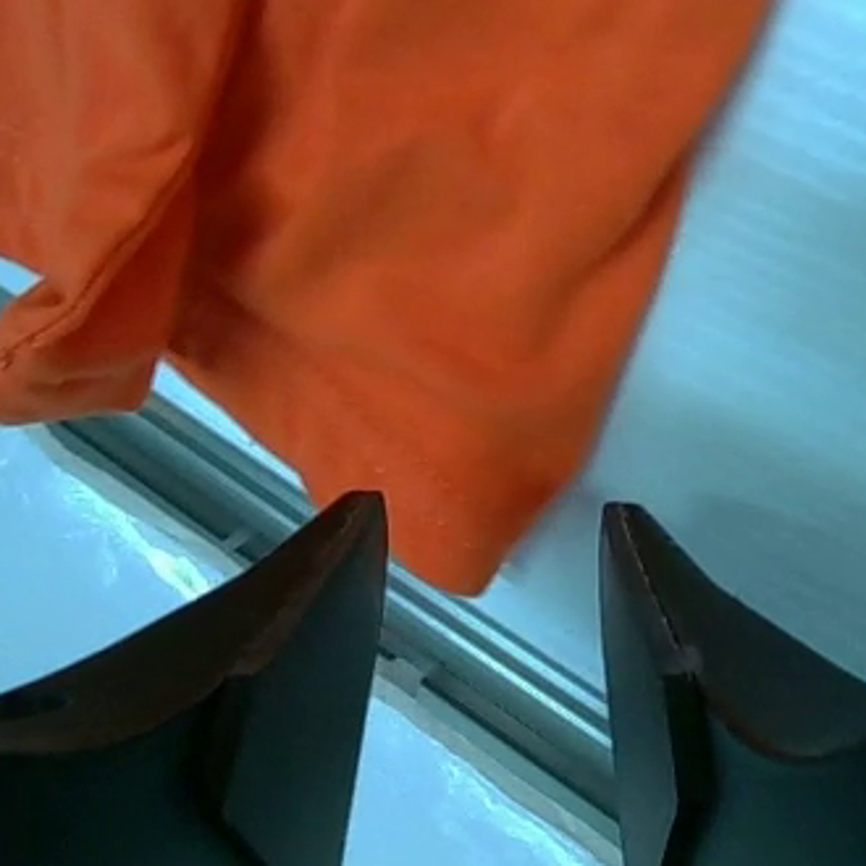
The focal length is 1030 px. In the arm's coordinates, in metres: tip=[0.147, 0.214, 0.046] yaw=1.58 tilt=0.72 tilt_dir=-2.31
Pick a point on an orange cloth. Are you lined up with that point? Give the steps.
Orange cloth: pixel (326, 72)
Spot straight below the gripper: (607, 441)
Offset right in the image ≈ -0.055 m
Offset up in the image ≈ 0.058 m
Image right, in the arm's axes = (cos(yaw), sin(yaw)) = (cos(1.58), sin(1.58)) = (-0.009, 1.000)
Image up, in the arm's axes = (-sin(yaw), cos(yaw)) = (-1.000, -0.009)
Move = offset right * image right + offset up * image up = -0.055 * (-0.009, 1.000) + 0.058 * (-1.000, -0.009) = (-0.058, -0.056) m
New position = tip + move = (0.147, 0.214) + (-0.058, -0.056) = (0.089, 0.158) m
Length of the move = sqrt((-0.058)^2 + (-0.056)^2) = 0.081 m
Lined up (within 0.02 m)? 0.081 >= 0.02, so no
